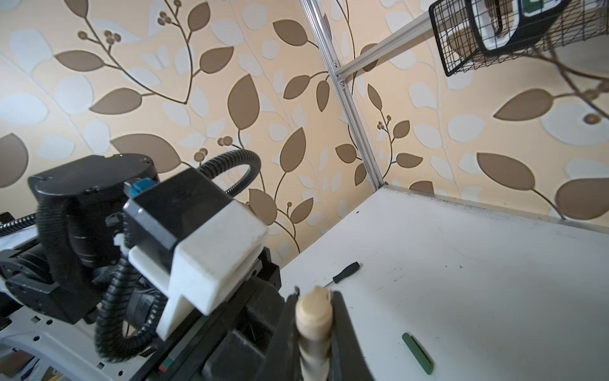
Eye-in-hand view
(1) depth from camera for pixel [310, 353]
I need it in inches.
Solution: ~2.8 inches
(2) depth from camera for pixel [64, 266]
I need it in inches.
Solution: ~5.0 inches
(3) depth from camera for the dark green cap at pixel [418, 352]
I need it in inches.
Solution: ~13.0 inches
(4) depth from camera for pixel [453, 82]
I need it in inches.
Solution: ~18.2 inches
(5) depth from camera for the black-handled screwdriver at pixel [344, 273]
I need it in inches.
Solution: ~21.0 inches
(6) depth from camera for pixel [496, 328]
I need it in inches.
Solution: ~12.5 inches
